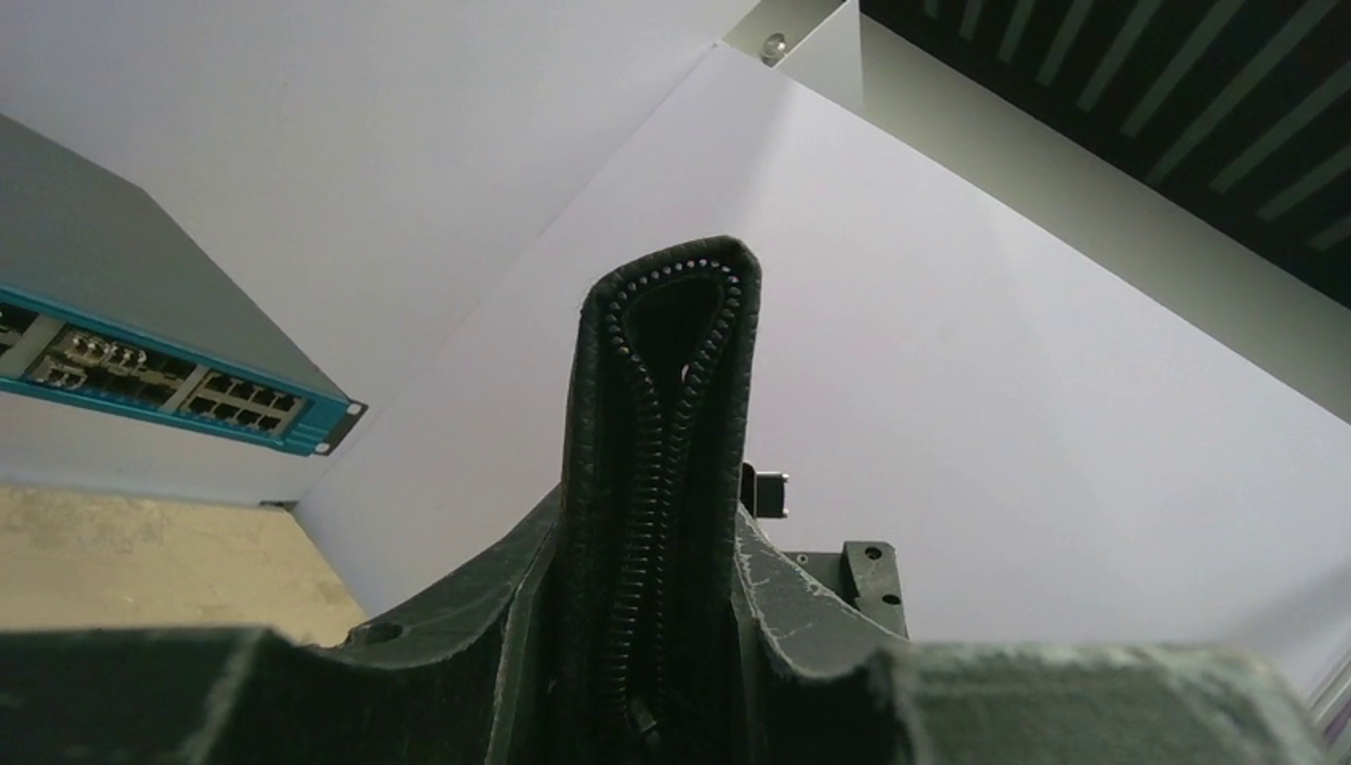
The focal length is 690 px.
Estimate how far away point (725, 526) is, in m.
0.093
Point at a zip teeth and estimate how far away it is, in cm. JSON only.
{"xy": [639, 614], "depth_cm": 9.2}
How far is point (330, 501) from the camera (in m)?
0.963
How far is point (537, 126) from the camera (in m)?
0.836
